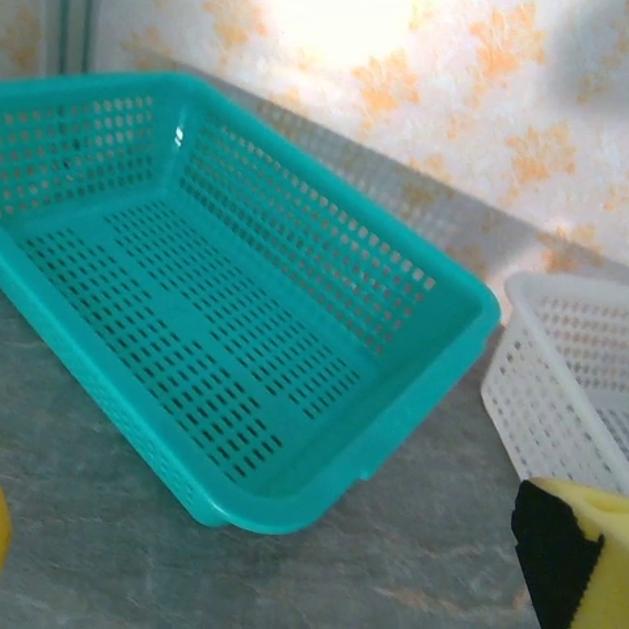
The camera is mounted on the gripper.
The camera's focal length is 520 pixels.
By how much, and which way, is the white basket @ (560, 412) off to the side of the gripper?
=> From here, 19.2 cm to the right.
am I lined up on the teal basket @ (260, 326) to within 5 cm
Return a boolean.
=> False
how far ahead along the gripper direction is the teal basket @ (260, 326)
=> 29.9 cm or so.
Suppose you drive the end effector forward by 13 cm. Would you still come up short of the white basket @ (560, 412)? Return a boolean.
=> True
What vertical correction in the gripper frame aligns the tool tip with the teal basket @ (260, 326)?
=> Move 11.6 cm down.
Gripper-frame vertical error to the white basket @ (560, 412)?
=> Move 12.5 cm down.
